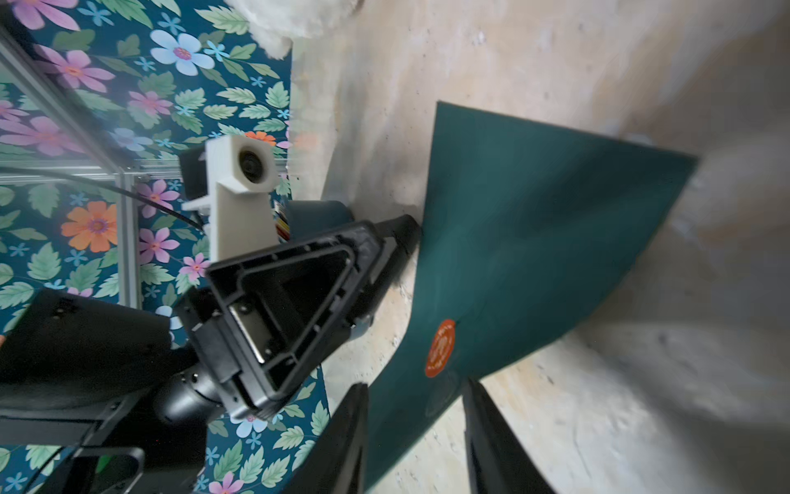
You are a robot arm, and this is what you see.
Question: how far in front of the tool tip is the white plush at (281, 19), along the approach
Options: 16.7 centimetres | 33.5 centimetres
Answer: 16.7 centimetres

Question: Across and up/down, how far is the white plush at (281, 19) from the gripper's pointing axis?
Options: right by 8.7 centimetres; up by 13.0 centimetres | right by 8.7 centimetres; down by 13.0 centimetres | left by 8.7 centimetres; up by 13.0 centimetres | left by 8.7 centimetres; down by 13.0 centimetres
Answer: left by 8.7 centimetres; up by 13.0 centimetres

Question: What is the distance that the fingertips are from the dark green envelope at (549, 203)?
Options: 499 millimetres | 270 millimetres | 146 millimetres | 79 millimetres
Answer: 79 millimetres

